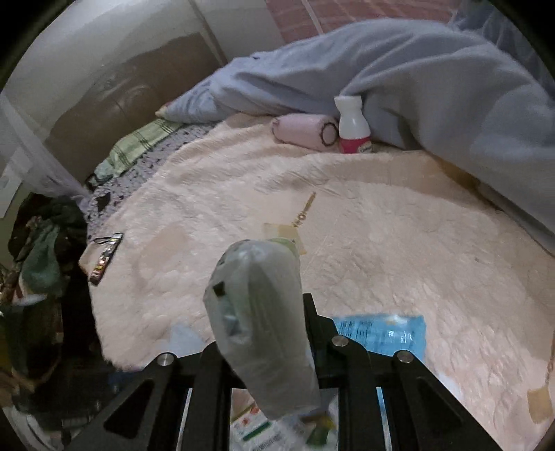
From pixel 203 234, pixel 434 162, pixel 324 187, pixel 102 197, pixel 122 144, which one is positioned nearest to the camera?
pixel 434 162

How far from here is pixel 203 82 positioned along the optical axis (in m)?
0.774

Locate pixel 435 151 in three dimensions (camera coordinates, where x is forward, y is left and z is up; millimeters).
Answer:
(191, -190, 114)

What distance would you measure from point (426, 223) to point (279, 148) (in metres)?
0.296

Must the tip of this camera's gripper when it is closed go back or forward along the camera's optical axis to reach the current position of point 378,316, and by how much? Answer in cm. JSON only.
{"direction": "forward", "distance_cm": 2.2}

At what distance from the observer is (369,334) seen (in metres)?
0.142

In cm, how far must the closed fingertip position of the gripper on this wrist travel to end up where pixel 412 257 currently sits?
15.5

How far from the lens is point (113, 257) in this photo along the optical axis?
1.334 ft

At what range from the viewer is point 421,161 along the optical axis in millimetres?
216

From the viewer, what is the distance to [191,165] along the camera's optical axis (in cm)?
48.5

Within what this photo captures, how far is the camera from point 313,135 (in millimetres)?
321

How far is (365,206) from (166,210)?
394 mm

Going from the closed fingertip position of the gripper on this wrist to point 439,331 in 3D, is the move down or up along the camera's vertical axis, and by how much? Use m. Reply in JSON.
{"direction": "down", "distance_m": 0.042}

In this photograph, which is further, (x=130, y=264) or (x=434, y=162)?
(x=130, y=264)

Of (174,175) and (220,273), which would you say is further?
(174,175)

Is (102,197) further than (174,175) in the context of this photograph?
Yes

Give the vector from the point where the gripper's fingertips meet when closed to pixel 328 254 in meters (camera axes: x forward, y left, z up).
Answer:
(0.110, -0.054, 0.026)

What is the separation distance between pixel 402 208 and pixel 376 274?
92mm

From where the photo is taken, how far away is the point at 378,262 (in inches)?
8.20

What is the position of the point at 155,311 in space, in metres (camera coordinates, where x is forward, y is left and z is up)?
(0.265, 0.182, -0.097)

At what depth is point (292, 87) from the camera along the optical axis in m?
0.337

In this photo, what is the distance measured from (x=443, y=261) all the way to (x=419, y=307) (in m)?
0.056

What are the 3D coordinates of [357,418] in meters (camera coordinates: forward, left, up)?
(0.041, -0.021, -0.047)

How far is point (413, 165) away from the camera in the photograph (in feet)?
0.733

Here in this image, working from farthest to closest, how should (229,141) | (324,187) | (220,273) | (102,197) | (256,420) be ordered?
(102,197) → (229,141) → (324,187) → (256,420) → (220,273)

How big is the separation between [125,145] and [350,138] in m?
1.214

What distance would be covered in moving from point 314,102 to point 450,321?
1.282 feet
